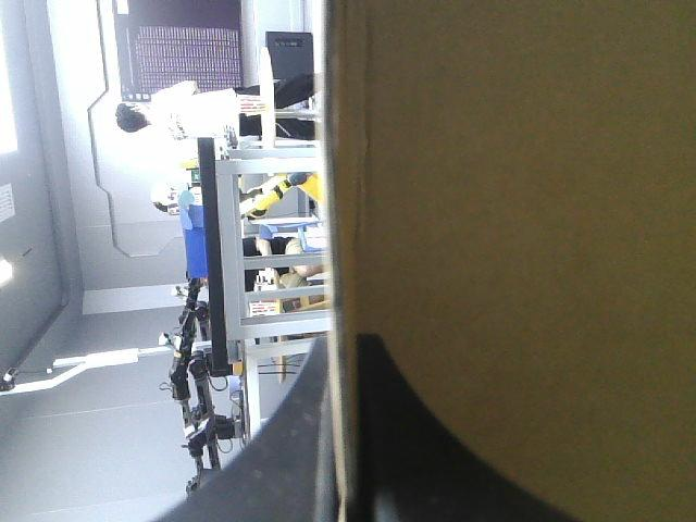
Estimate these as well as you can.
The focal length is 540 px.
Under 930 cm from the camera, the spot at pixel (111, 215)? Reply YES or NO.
YES.
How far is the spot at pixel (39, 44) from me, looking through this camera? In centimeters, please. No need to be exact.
466
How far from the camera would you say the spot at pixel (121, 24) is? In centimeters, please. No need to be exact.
468
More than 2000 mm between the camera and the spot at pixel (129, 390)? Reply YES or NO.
YES.
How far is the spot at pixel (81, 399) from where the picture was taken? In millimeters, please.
4083
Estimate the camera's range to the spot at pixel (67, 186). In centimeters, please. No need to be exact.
506
